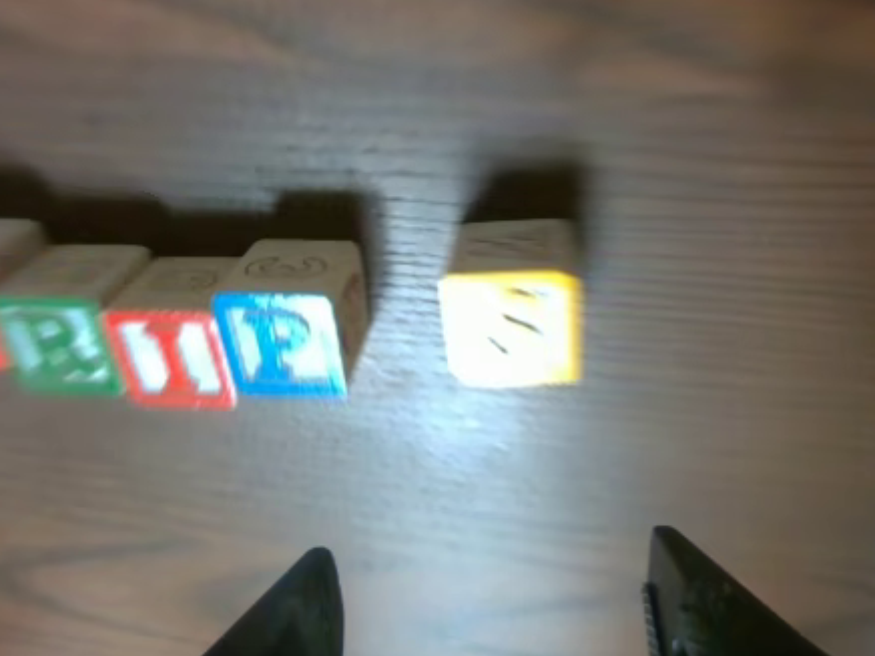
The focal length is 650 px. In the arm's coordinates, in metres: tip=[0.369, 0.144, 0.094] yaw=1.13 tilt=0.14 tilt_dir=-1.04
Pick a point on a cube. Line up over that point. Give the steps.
Cube: pixel (508, 285)
Where the gripper would land: (497, 343)
Error right in the picture ≈ 0.002 m
Error up in the picture ≈ 0.015 m
Picture right, in the arm's axes = (cos(yaw), sin(yaw)) = (cos(1.13), sin(1.13)) = (0.427, 0.904)
Picture up, in the arm's axes = (-sin(yaw), cos(yaw)) = (-0.904, 0.427)
Move = error right * picture right + error up * picture up = 0.002 * (0.427, 0.904) + 0.015 * (-0.904, 0.427) = (-0.013, 0.008) m
Target = tip + move = (0.369, 0.144) + (-0.013, 0.008) = (0.356, 0.152) m
Length of the move = sqrt((-0.013)^2 + 0.008^2) = 0.015 m
Lined up already (within 0.02 m)? 0.015 < 0.02, so yes
